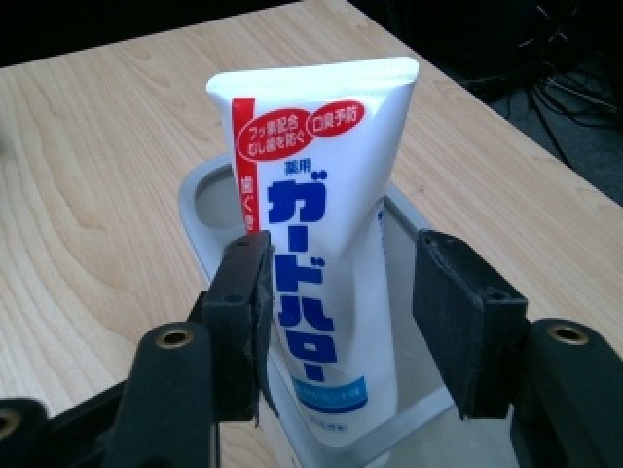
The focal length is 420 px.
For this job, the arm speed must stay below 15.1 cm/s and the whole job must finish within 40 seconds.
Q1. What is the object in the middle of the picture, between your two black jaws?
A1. A toothpaste tube

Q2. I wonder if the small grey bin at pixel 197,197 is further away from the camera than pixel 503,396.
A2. Yes

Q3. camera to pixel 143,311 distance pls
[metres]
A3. 0.246

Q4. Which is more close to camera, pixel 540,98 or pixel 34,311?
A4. pixel 34,311

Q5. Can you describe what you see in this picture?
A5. A white toothpaste tube with Japanese writing stands in a grey container on a light wooden table, with two black gripper jaws on either side of it.

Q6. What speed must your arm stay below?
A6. 15.1 cm/s

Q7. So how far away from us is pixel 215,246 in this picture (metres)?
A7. 0.139

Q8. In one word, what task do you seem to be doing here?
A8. Grasping

